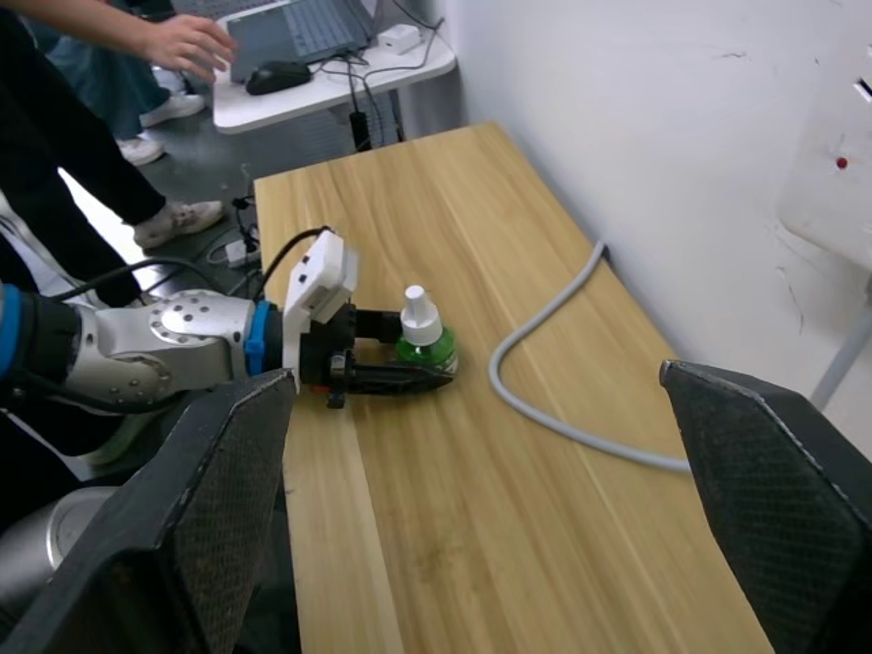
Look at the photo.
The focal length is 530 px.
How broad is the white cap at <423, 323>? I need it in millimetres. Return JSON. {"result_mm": 27}
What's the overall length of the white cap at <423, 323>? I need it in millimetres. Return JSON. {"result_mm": 42}
